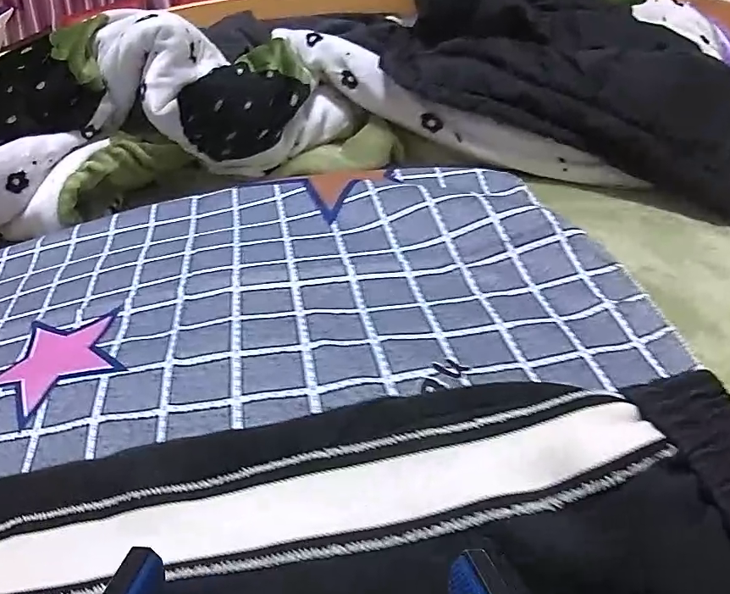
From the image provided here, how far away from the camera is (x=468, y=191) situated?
48.5 centimetres

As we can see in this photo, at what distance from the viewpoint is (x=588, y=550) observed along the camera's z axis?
15.0 centimetres

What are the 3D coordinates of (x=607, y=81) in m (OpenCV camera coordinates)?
(0.287, -0.270, 0.539)

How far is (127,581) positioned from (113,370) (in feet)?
0.78

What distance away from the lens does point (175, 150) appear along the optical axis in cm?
57.0

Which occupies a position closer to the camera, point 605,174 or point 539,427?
point 539,427

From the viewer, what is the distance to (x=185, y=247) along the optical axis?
439mm

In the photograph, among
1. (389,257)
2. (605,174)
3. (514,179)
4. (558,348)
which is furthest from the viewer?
(605,174)

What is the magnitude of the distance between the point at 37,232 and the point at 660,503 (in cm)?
59.2

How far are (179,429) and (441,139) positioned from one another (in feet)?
1.57

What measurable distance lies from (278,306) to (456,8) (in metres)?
0.60

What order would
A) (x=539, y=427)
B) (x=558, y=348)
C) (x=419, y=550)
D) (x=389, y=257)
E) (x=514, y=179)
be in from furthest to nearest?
(x=514, y=179), (x=389, y=257), (x=558, y=348), (x=539, y=427), (x=419, y=550)

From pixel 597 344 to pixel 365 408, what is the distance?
0.18m

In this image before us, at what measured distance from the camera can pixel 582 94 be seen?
0.55 metres

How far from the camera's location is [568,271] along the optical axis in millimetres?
372

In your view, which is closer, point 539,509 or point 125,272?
point 539,509

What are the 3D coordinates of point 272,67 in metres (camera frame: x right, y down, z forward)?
(-0.099, -0.276, 0.570)

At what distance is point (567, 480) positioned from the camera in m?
0.17

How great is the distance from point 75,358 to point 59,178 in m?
0.28

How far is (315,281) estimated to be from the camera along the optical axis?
1.253ft

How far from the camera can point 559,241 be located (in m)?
0.39

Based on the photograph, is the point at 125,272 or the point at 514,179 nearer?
the point at 125,272

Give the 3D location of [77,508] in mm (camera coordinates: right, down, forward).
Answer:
(-120, 83, 180)
